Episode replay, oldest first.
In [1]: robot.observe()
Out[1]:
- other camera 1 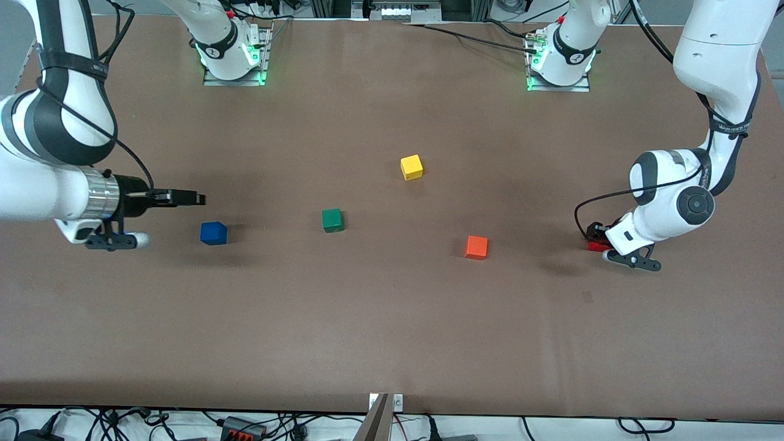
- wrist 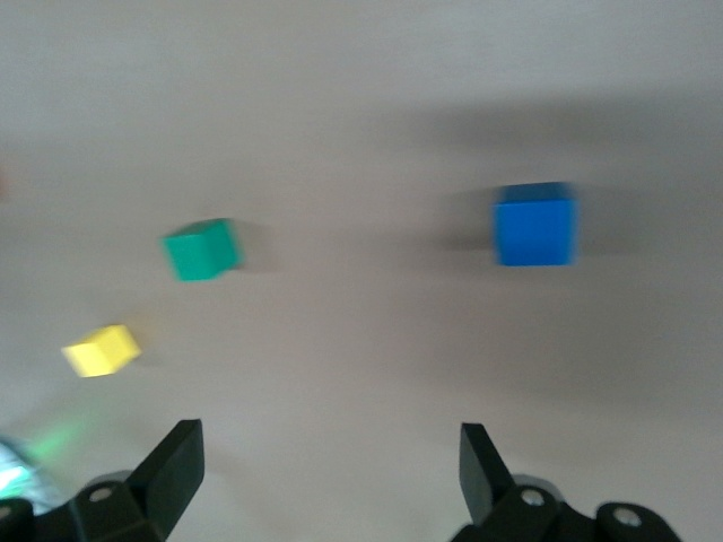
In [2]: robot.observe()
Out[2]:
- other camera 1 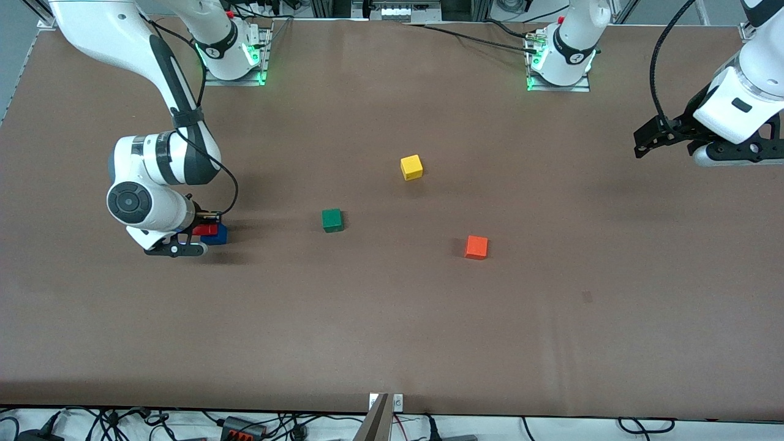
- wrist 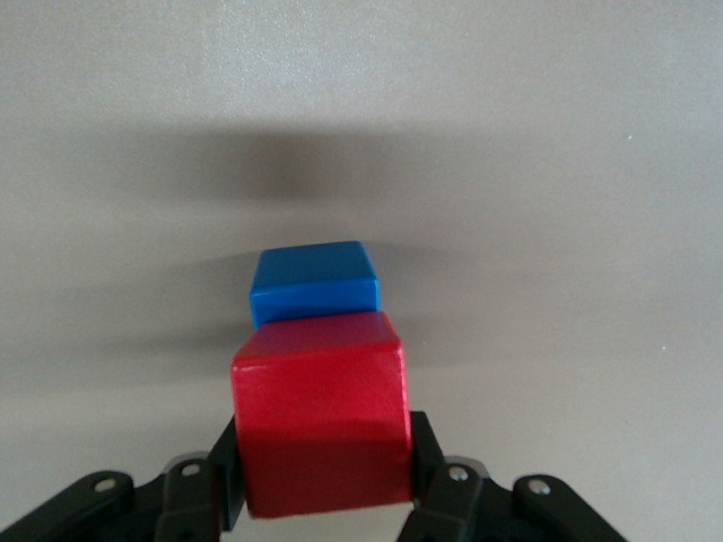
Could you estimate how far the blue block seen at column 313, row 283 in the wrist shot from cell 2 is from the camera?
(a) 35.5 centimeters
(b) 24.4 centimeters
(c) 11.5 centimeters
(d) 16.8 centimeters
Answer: (d) 16.8 centimeters
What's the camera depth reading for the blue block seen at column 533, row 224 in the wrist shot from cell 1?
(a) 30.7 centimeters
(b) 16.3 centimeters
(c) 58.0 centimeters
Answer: (a) 30.7 centimeters
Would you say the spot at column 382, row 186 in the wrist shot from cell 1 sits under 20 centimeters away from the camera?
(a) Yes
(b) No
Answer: (b) No
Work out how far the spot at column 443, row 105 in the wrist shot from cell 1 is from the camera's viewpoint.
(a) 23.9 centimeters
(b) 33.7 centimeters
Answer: (b) 33.7 centimeters
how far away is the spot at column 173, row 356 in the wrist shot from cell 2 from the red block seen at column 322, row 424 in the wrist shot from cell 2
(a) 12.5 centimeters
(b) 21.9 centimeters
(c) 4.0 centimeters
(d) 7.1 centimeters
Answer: (a) 12.5 centimeters
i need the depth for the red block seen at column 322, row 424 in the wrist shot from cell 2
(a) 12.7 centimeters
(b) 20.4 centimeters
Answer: (a) 12.7 centimeters
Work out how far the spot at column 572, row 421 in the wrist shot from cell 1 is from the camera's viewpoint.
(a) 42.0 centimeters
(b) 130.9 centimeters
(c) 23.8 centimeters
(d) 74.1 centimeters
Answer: (a) 42.0 centimeters
